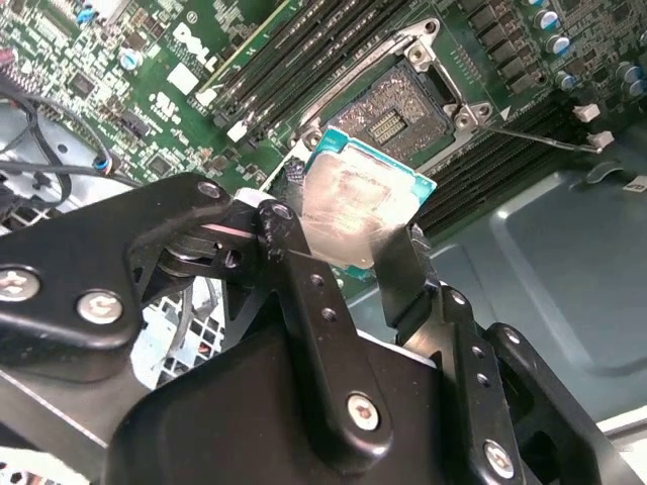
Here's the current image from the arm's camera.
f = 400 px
* **farther of pixel (x=441, y=36) and pixel (x=328, y=275):** pixel (x=441, y=36)
* **pixel (x=441, y=36) to pixel (x=349, y=383) straight line (mm):** 196
* **pixel (x=349, y=383) z-depth (mm):** 66
* **pixel (x=84, y=84) compared to pixel (x=301, y=374), nearer:** pixel (x=301, y=374)
* **pixel (x=572, y=253) vs pixel (x=382, y=356) farther:** pixel (x=572, y=253)
* **pixel (x=301, y=374) / pixel (x=84, y=84) distance (mm):** 225
* **3D distance between pixel (x=328, y=275) and pixel (x=572, y=253) (mm):** 176
